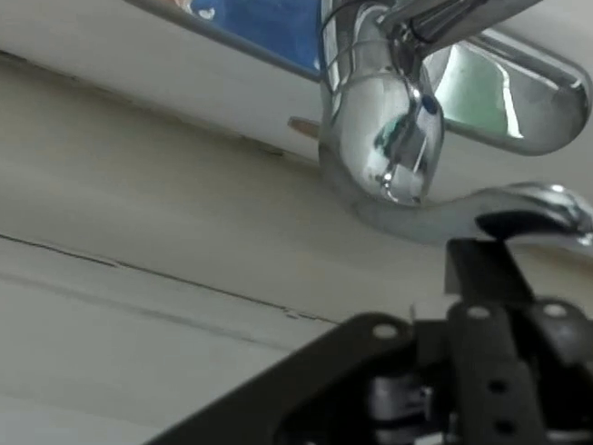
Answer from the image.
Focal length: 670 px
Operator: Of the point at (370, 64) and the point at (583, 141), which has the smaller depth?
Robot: point at (370, 64)
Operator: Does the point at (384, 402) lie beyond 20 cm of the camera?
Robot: no
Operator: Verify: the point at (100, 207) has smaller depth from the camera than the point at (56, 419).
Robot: no
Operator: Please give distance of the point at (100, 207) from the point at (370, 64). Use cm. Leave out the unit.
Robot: 15
